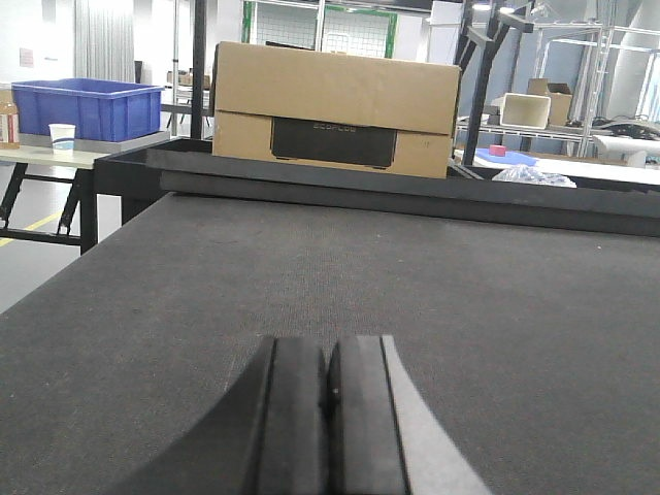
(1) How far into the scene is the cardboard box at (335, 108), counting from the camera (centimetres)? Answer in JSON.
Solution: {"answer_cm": 93.4}
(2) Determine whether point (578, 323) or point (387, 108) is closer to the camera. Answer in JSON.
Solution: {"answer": "point (578, 323)"}
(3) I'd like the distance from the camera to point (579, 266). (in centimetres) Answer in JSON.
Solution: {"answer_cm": 76.1}
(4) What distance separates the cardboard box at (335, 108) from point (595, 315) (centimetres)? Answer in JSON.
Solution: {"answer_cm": 54.8}
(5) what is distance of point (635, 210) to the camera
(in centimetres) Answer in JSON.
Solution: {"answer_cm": 96.1}
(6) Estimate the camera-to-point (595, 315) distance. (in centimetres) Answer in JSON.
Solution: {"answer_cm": 59.3}
